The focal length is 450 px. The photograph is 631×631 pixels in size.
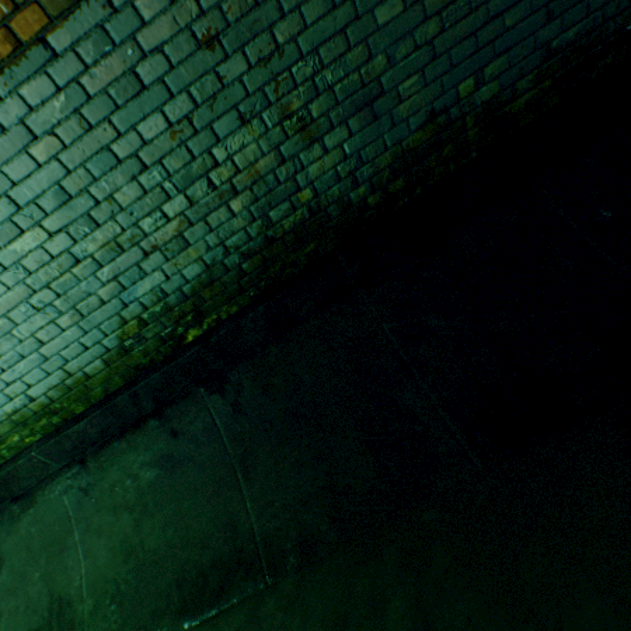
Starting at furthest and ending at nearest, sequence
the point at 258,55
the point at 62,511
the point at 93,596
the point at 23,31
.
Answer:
the point at 62,511 → the point at 93,596 → the point at 258,55 → the point at 23,31

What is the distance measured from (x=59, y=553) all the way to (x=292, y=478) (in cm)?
177

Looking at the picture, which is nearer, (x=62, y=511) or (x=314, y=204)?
(x=314, y=204)

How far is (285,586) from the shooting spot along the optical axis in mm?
2304

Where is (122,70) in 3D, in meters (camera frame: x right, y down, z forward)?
(-0.87, -1.08, 2.11)

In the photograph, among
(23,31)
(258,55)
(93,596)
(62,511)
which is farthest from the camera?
(62,511)

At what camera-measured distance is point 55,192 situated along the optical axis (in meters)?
2.28

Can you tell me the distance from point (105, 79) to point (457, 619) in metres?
2.88

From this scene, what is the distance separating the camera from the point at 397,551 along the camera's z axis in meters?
2.20

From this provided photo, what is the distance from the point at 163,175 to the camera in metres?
2.40

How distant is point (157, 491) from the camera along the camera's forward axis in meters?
2.85

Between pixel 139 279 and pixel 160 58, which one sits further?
pixel 139 279

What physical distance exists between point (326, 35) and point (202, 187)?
3.09 ft

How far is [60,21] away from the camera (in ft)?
6.39

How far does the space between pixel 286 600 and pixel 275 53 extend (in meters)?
2.77

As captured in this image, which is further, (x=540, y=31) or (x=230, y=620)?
(x=540, y=31)

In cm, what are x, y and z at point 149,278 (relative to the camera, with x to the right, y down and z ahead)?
(-100, -21, 268)

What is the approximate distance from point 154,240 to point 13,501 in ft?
7.52

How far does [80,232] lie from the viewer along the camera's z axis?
2.42m

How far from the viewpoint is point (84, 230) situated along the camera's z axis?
2.42 meters

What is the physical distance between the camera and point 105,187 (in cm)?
234

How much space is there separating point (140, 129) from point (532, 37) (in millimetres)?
2135

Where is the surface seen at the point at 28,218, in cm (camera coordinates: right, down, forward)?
(-146, -48, 230)
